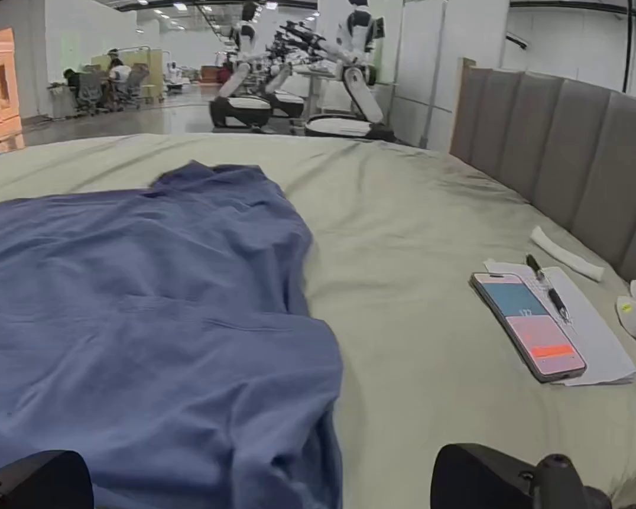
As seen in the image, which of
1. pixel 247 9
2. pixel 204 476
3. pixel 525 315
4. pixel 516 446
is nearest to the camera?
pixel 204 476

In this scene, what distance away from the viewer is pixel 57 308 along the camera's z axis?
0.232 metres

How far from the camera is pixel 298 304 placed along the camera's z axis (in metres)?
0.291

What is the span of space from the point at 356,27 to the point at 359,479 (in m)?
2.728

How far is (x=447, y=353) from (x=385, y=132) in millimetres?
2634

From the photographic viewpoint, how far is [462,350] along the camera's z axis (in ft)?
0.914

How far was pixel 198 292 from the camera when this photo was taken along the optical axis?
279mm

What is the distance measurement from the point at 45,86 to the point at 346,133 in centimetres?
670.0

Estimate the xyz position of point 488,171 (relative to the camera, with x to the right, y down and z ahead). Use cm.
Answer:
(54.3, -26.8, 97.8)

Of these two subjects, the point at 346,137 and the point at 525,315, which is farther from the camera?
the point at 346,137

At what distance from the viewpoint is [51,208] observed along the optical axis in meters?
0.420

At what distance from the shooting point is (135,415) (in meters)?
0.166

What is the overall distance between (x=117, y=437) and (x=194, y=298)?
142 millimetres

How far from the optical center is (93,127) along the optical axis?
14.335ft

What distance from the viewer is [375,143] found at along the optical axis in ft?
3.722

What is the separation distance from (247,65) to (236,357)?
4.149 m

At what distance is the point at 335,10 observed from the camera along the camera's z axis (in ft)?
16.644

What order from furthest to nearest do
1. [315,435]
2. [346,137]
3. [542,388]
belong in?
1. [346,137]
2. [542,388]
3. [315,435]

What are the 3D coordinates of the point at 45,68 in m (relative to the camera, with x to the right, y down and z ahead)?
(-5.260, -4.133, 4.691)

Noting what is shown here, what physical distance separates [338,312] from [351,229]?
0.602 feet

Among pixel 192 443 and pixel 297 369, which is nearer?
pixel 192 443

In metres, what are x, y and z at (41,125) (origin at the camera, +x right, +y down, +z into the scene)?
(-5.413, -2.905, 4.957)

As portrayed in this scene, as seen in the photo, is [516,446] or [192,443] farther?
[516,446]
